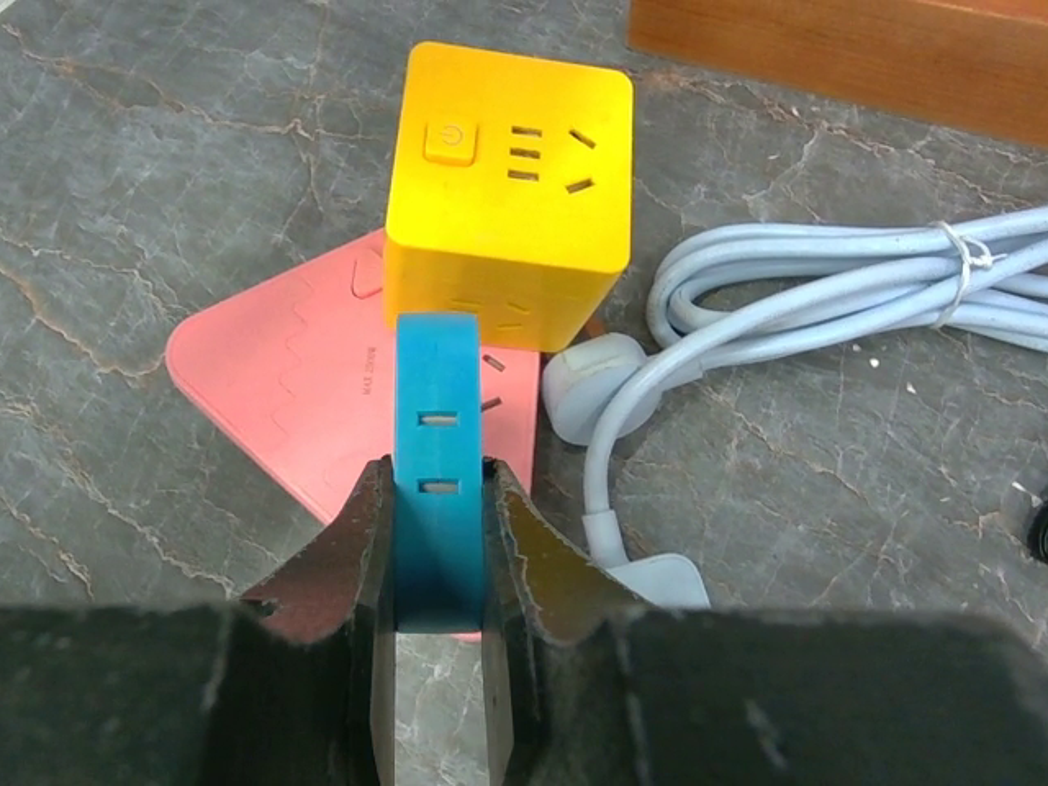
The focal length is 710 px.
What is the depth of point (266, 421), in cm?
21.2
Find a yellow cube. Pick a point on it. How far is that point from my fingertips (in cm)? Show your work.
Where the fingertips would meet: at (444, 475), depth ≈ 15.0 cm
Yellow cube: at (510, 197), depth ≈ 17.0 cm
Ahead = object depth − fingertip depth = 17.0 − 15.0 = 2.0 cm
Right of the fingertips ≈ 1.6 cm
Down from the fingertips ≈ -6.4 cm
Total distance = √(ahead² + right² + down²) = √(2.0² + 1.6² + (-6.4)²) = 6.9 cm
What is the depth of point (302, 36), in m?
0.31
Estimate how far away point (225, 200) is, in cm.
29.2
